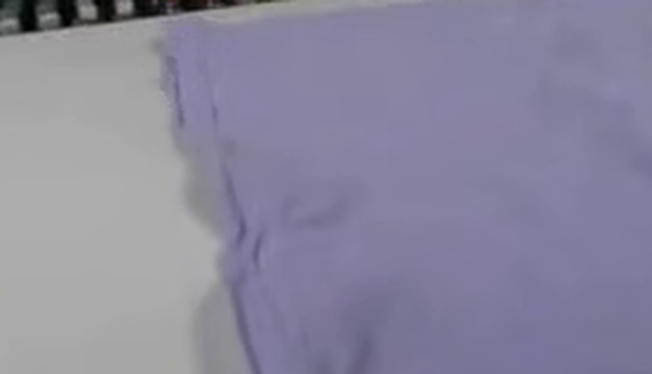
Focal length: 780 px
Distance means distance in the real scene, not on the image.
the spot at (646, 50) to the spot at (356, 306) straight line: 30 cm
farther from lens, the spot at (646, 50) or the spot at (617, 295): The spot at (646, 50)
more remote of the spot at (34, 259) and the spot at (78, 107): The spot at (78, 107)
lens-to-spot at (356, 306) distance: 32 cm
farther of the spot at (438, 292) and the spot at (64, 212): The spot at (64, 212)
